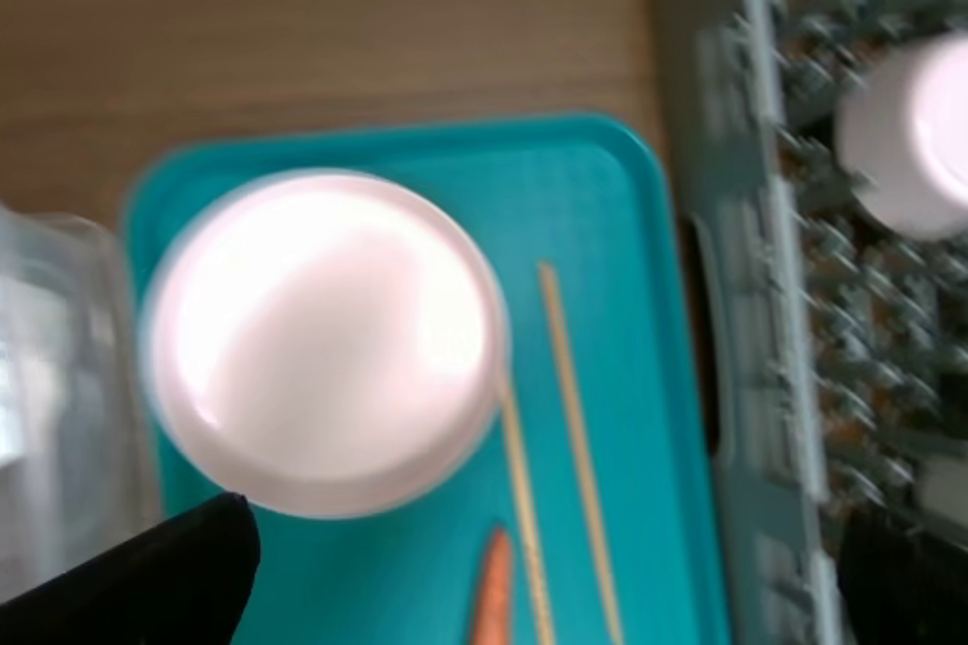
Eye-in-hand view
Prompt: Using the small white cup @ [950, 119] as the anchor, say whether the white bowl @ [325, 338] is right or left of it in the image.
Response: left

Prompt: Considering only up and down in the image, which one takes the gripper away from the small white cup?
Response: down

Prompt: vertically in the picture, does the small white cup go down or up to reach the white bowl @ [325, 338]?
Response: down

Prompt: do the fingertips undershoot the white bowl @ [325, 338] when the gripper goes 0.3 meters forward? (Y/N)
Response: N

